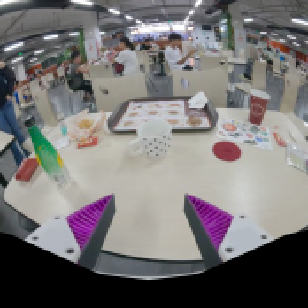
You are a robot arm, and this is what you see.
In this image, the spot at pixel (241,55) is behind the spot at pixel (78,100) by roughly 0.48 meters.
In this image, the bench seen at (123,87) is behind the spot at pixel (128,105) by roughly 0.14 meters.
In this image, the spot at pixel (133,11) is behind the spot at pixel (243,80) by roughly 2.72 meters.
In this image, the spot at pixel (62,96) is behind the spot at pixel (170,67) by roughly 1.63 meters.
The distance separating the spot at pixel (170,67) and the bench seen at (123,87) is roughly 1.75 meters.
